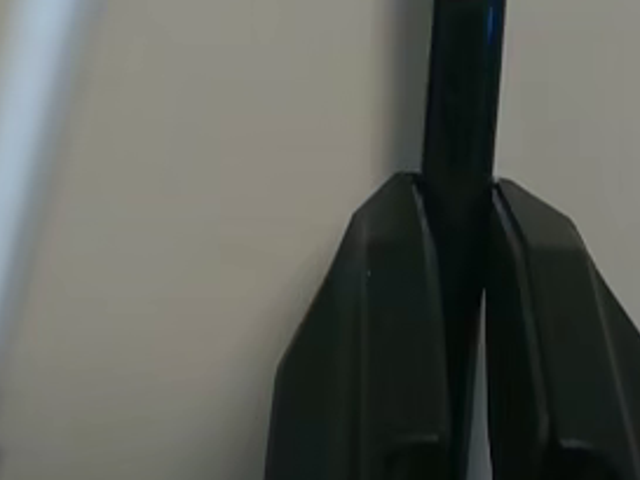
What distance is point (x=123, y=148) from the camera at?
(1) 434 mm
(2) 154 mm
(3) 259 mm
2
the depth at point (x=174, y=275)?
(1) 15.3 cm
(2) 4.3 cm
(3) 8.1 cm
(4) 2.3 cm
1
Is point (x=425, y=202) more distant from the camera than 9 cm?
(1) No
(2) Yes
2
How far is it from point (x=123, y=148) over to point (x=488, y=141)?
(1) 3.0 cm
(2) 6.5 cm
2
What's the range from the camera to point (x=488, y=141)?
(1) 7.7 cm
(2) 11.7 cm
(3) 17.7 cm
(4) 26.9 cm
2
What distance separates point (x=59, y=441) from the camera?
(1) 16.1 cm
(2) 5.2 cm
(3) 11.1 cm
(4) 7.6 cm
1
